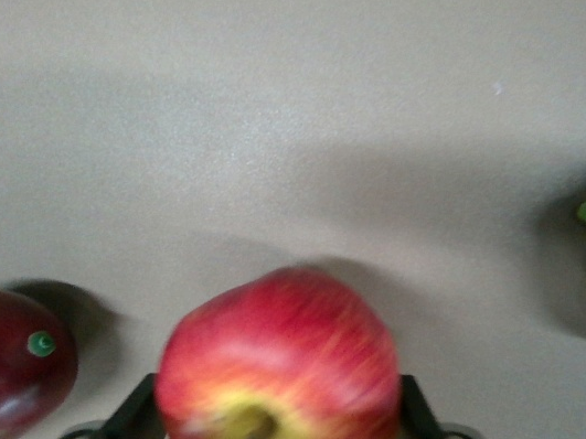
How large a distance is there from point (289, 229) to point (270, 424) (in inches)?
2.93

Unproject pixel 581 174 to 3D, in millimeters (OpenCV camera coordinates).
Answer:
(99, -15, 144)

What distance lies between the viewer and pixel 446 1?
148 millimetres

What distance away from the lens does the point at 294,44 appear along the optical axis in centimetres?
16.0

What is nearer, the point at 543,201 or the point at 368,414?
the point at 368,414

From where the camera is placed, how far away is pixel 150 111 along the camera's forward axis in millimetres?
174

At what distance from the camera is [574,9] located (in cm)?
14.0

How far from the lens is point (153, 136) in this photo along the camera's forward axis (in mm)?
175

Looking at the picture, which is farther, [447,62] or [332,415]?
[447,62]

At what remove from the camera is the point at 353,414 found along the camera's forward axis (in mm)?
108

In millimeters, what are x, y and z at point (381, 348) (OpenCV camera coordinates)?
(25, 36, 118)

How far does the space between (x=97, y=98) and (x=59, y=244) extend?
0.213 ft

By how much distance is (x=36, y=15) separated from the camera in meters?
0.180

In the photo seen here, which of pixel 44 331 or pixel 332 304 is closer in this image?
pixel 332 304

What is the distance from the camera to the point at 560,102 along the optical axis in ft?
0.471

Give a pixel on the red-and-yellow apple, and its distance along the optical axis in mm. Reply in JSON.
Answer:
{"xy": [279, 378], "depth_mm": 108}

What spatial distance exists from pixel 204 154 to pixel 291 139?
0.036 meters

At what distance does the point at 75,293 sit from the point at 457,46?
184mm

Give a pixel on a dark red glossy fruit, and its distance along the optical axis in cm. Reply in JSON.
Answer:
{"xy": [0, 374], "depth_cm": 14.6}
